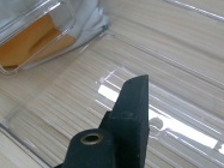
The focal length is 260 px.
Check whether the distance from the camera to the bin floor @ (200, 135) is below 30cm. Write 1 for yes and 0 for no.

1

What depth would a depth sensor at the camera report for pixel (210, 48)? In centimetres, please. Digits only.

27.2

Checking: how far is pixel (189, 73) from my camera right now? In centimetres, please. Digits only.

25.7

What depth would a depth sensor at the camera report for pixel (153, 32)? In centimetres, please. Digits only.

30.6

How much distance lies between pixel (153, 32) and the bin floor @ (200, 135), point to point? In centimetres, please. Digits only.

14.1

